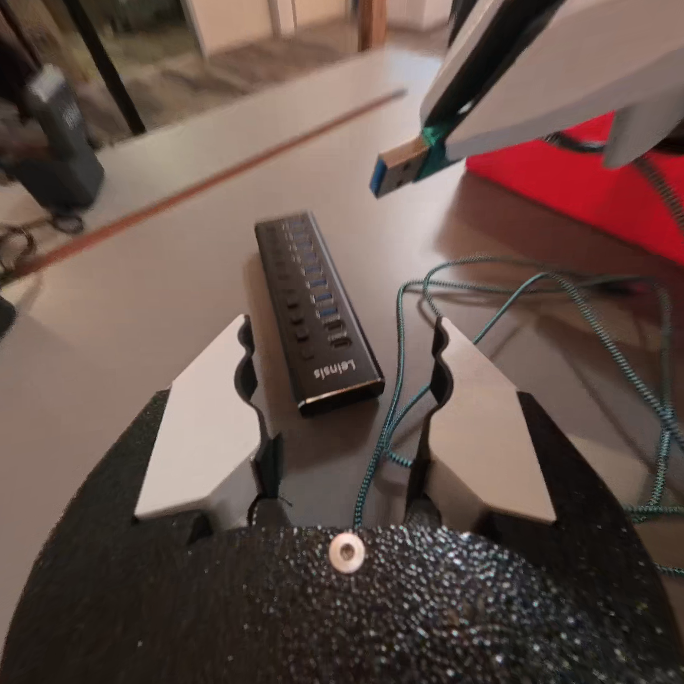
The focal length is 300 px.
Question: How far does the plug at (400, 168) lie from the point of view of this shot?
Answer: 72 millimeters

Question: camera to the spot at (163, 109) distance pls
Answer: 2304 millimeters

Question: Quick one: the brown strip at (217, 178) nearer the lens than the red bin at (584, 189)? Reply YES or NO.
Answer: NO

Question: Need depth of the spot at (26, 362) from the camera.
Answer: 204 millimeters

